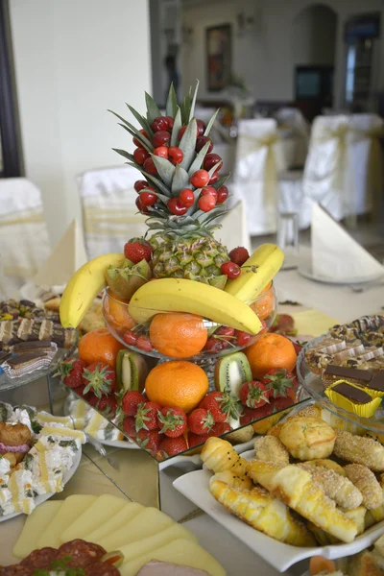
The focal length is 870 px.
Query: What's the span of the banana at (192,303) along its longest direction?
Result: Approximately 16.5 centimetres
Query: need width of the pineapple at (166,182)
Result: Approximately 12.4 centimetres
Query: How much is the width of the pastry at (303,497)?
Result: Approximately 3.7 centimetres
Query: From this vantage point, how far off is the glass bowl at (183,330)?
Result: Approximately 115.7 centimetres
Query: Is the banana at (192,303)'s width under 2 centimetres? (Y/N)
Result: N
